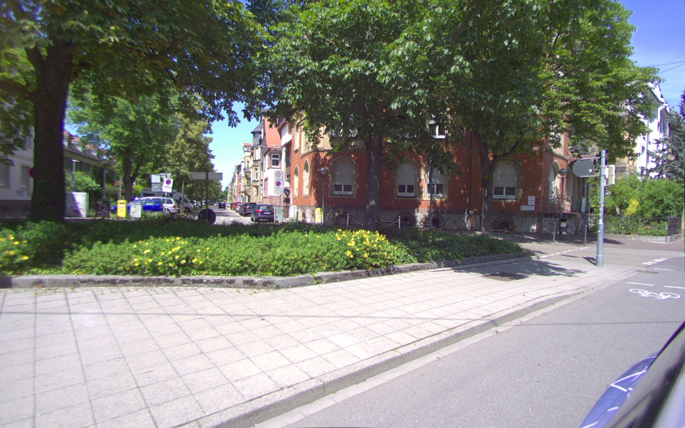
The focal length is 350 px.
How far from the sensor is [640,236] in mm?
20303

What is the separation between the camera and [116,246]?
6234 mm

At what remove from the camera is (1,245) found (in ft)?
16.8

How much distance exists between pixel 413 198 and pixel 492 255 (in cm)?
1488

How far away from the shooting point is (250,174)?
7490 cm

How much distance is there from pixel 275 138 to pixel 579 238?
132 feet

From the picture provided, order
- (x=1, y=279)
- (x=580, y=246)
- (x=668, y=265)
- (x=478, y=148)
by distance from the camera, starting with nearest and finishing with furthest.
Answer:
(x=1, y=279)
(x=668, y=265)
(x=580, y=246)
(x=478, y=148)

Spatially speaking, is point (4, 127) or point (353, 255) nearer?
point (353, 255)

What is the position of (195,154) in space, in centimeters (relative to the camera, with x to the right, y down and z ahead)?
(-1521, -571, 3780)

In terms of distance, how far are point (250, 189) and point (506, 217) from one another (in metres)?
59.8

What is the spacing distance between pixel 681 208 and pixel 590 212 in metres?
5.48

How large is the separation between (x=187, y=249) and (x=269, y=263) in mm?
1359

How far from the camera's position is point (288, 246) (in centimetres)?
696

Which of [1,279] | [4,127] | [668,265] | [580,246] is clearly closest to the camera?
[1,279]

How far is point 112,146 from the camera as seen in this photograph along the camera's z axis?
3650cm

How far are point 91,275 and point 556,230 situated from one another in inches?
950

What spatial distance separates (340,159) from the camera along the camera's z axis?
25180 millimetres

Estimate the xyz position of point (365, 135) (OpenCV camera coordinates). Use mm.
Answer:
(781, -1995, 9863)

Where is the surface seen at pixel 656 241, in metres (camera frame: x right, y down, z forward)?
(17.00, 1.65, 18.89)

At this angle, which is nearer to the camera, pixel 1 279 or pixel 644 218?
pixel 1 279

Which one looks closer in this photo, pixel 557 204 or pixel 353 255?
pixel 353 255

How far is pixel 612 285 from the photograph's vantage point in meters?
7.90

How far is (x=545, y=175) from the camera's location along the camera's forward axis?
22.5m
